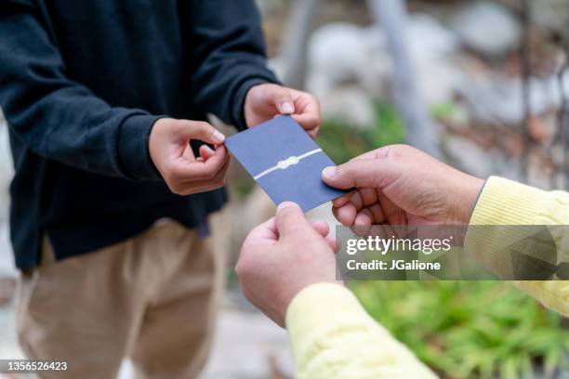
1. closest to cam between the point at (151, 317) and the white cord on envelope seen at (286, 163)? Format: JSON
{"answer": "white cord on envelope seen at (286, 163)"}
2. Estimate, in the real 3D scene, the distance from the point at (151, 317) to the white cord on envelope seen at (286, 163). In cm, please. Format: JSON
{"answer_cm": 32.8}
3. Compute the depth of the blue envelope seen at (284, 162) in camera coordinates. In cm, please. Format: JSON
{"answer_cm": 90.8}
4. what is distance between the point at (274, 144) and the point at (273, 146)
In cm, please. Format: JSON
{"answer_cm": 0.3}
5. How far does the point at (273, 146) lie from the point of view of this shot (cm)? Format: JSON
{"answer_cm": 91.9}
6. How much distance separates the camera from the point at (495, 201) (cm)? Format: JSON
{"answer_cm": 88.1}
